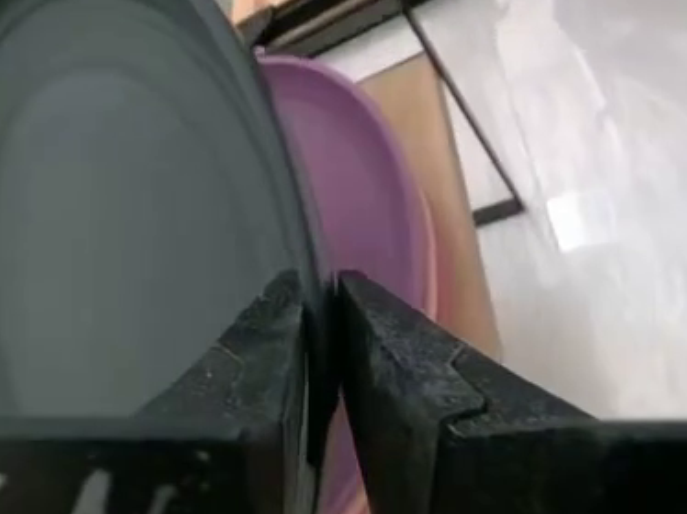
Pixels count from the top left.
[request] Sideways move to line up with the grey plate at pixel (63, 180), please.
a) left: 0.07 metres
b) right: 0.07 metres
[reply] a
